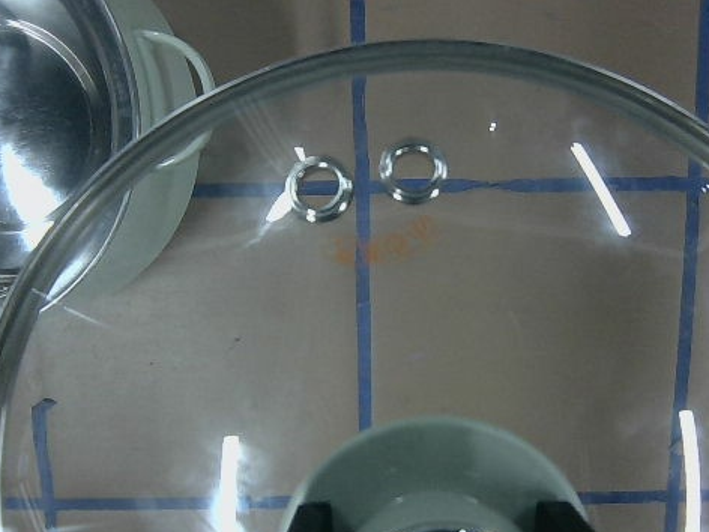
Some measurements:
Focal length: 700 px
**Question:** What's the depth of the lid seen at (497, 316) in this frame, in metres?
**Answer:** 0.482 m, roughly.

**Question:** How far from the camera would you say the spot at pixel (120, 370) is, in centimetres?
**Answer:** Roughly 51.2 cm.

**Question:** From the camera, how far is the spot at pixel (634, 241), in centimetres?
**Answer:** Roughly 46.4 cm from the viewpoint.

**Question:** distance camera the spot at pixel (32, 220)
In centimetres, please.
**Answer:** The camera is 45.8 cm from the spot at pixel (32, 220).

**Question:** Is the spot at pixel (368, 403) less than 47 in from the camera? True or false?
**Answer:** true

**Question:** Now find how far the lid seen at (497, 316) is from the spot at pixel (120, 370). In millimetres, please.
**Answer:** About 274 mm, straight-line.

